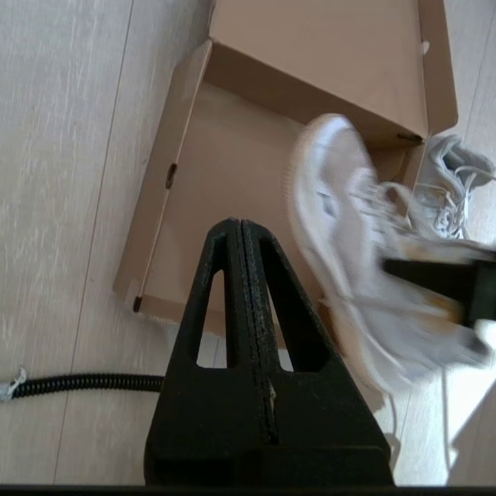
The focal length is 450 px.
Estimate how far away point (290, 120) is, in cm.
65.4
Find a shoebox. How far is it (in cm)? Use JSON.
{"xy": [297, 60], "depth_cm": 52.8}
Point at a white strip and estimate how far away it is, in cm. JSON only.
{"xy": [5, 388], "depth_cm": 55.0}
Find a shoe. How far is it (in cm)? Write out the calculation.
Pixel: (459, 167)
Opposite edges: (431, 224), (467, 149)
Apparent size = sqrt((467 - 431)**2 + (224 - 149)**2) = 83 px
Actual size ~ 11.9 cm
Distance = focal length * actual size / apparent size = 450 * 11.9 / 83 = 64.5 cm
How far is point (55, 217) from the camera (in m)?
0.57
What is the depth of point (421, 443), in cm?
84.3
